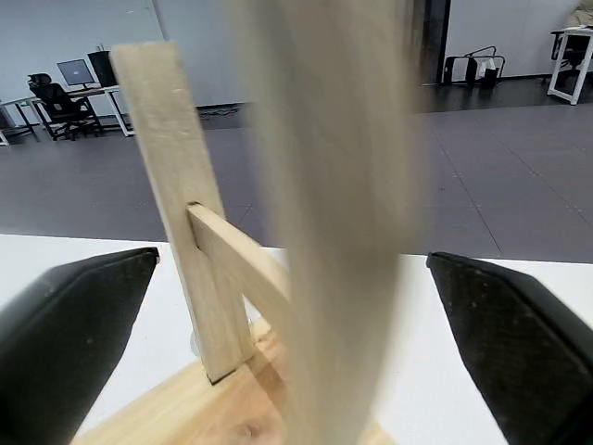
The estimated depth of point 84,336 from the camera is 6.5 centimeters.
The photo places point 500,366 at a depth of 6.5 centimeters.
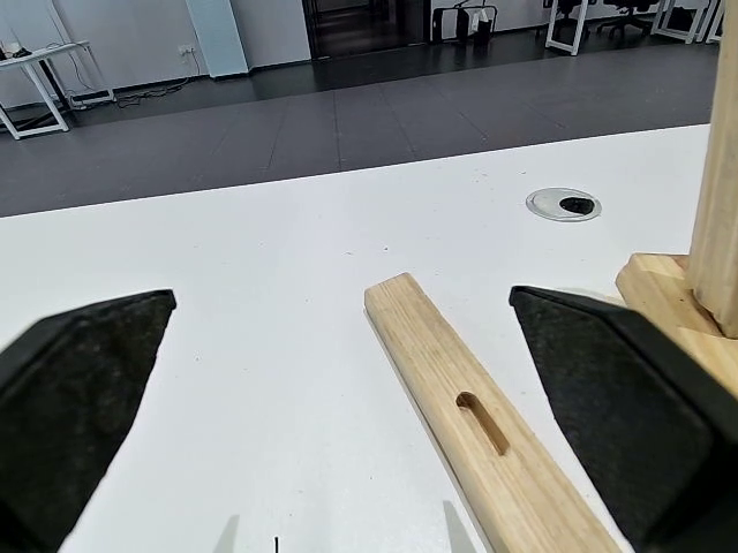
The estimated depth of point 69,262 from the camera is 37.5 centimeters.
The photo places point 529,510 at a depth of 13.8 centimeters.
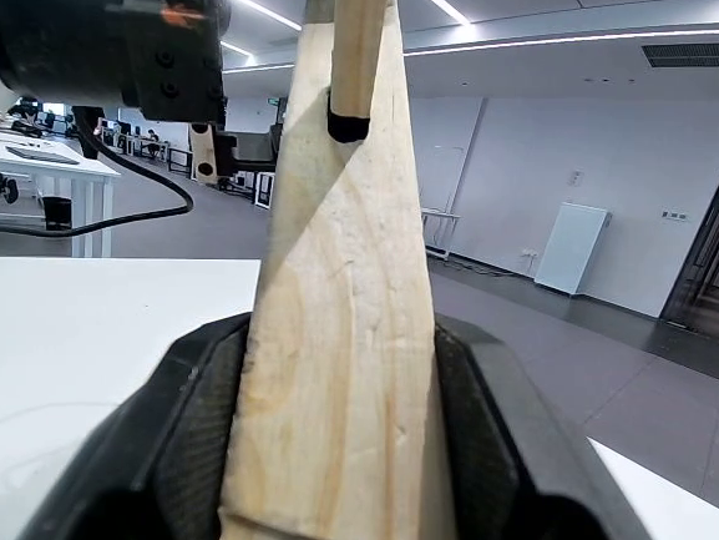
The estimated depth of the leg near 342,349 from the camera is 7.6 centimeters.
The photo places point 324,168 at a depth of 9.5 centimeters.
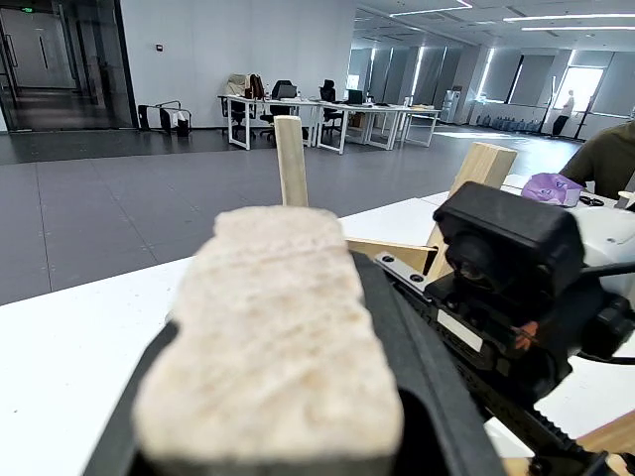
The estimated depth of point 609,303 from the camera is 15.7 centimeters.
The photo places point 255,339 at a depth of 6.1 centimeters.
